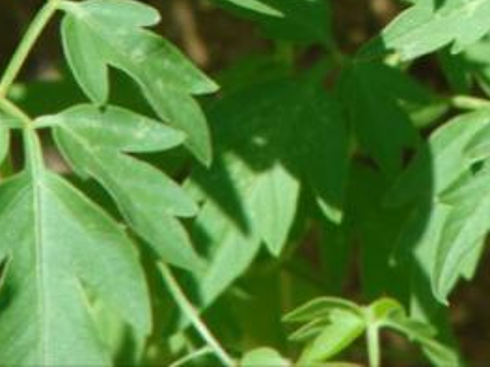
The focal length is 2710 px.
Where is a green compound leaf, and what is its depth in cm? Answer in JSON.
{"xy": [263, 174], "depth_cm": 28.3}
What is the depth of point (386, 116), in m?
0.287
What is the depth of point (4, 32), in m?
0.348
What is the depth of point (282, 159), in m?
0.283
